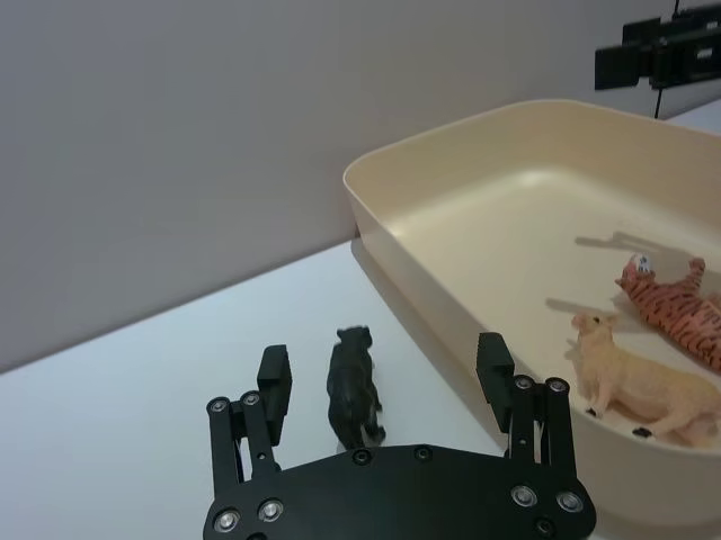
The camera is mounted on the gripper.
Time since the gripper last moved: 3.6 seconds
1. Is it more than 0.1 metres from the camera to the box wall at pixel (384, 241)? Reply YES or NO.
YES.
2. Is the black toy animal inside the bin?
No, it isn't.
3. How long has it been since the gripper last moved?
3.6 seconds
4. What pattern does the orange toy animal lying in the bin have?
It has dark stripes.
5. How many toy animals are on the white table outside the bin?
There is one toy animal outside the bin.
